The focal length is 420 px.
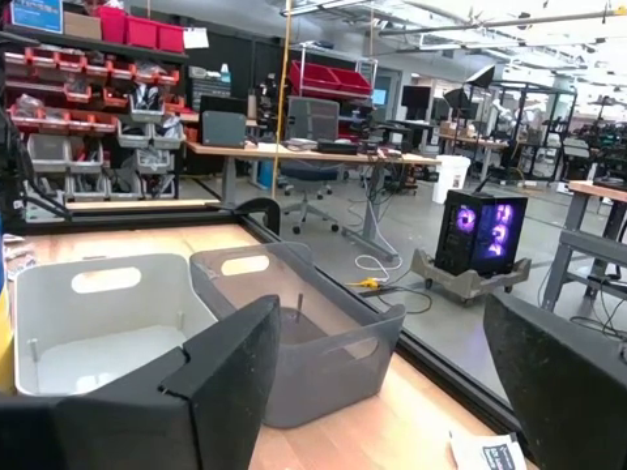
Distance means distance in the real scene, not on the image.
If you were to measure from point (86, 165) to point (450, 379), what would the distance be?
191.4 centimetres

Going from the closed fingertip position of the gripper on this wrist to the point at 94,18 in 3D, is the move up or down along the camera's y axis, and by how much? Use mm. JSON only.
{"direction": "up", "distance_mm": 851}

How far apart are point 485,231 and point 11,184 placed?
6.802 feet

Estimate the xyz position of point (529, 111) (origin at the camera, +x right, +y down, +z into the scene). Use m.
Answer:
(2.351, -1.341, 4.436)

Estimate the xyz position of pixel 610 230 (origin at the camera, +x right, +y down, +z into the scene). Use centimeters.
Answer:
(161.8, -2.5, 218.7)

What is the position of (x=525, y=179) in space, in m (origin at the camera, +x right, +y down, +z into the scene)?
(2.300, -0.601, 4.426)

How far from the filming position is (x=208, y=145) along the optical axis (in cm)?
217.7

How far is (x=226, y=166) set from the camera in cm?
243.2

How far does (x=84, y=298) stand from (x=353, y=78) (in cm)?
341.1

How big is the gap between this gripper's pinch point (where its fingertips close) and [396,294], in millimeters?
2267

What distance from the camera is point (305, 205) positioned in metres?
3.405

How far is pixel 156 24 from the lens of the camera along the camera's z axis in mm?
1776

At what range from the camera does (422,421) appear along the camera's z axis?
35.9cm

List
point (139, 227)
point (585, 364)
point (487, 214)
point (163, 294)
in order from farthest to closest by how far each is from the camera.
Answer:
point (487, 214), point (139, 227), point (163, 294), point (585, 364)

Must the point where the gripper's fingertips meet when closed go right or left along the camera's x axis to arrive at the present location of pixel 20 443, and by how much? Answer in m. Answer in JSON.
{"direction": "left", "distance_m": 0.042}

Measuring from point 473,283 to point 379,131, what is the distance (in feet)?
5.643

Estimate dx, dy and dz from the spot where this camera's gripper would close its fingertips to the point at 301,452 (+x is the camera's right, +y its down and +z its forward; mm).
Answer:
(-26, 146, 212)

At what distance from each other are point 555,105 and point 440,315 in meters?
3.390

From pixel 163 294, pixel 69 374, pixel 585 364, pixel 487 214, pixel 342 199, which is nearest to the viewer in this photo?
pixel 585 364

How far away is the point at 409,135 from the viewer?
12.173 feet

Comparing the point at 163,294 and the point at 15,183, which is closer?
the point at 163,294

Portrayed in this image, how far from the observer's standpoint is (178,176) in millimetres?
2190

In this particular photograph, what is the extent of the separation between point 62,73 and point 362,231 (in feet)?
6.450

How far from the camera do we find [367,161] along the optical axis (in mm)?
2556

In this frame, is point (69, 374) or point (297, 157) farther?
point (297, 157)

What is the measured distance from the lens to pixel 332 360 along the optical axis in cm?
33.2
